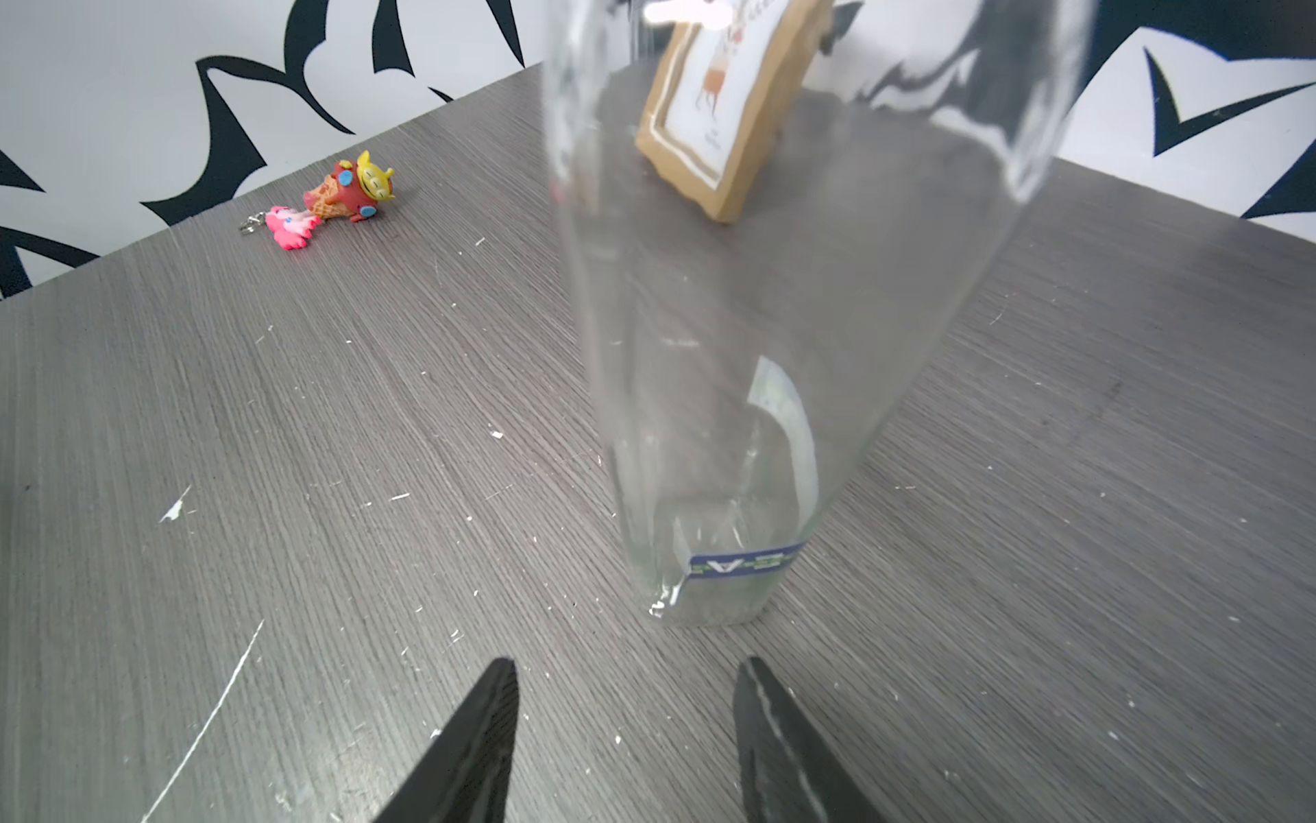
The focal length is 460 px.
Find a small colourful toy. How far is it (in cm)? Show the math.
Location: (354, 190)
Opposite edges: (324, 219), (379, 168)
Size in the image = √((379 - 324)² + (219 - 168)²) = 75 px
True size ≈ 6.7 cm
Distance from the camera = focal length · true size / size in the image = 460 · 6.7 / 75 = 41.1 cm
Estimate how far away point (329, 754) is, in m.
0.18
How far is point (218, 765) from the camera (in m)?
0.18
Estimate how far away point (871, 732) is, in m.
0.16
